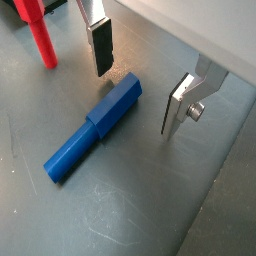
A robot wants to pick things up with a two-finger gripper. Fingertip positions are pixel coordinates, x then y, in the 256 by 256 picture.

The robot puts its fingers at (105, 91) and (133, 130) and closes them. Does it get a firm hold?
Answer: Yes

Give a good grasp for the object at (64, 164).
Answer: [[86, 113], [114, 147]]

